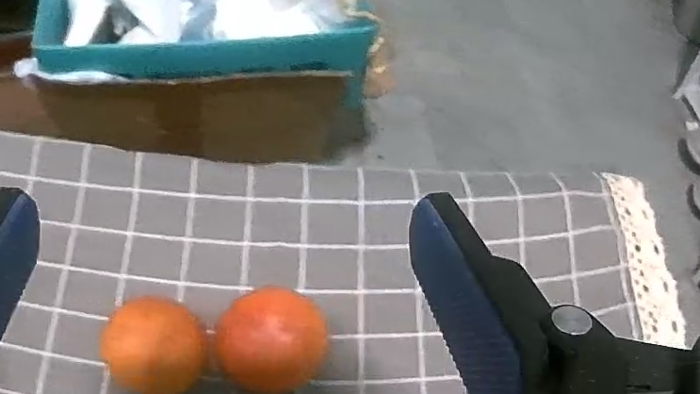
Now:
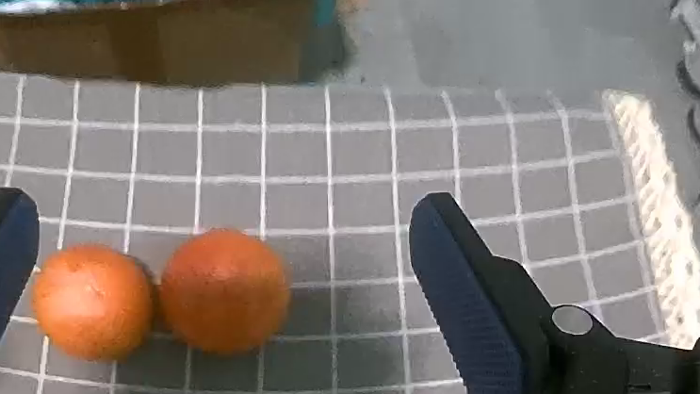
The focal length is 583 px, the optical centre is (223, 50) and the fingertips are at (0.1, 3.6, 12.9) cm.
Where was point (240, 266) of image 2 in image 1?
[284, 317]
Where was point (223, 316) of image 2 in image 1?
[266, 360]
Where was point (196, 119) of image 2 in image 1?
[246, 190]
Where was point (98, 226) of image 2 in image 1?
[156, 282]
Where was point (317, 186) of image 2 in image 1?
[350, 252]
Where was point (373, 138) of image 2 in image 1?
[399, 211]
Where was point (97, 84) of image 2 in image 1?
[157, 156]
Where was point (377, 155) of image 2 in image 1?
[403, 228]
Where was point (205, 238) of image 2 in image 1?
[253, 294]
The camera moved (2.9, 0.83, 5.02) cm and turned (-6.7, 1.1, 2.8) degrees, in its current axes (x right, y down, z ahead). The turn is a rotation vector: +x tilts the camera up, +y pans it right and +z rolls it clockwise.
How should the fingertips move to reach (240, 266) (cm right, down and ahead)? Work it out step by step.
Match in image 1: (284, 317)
Lens distortion: too large to triangulate
Depth ~ 26.8 cm
Right of the camera ~ 0.8 cm
Down from the camera ~ 10.4 cm
From the fingertips = (right, down, depth) - fingertips = (0.8, 10.4, 26.8) - (0.1, 3.6, 12.9) = (0.7, 6.8, 13.9) cm
Is that point where the fingertips would close? no
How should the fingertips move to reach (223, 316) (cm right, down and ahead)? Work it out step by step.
Match in image 1: (266, 360)
Lens distortion: too large to triangulate
Depth ~ 25.8 cm
Right of the camera ~ 0.0 cm
Down from the camera ~ 12.7 cm
From the fingertips = (right, down, depth) - fingertips = (0.0, 12.7, 25.8) - (0.1, 3.6, 12.9) = (-0.1, 9.1, 12.9) cm
Is that point where the fingertips would close? no
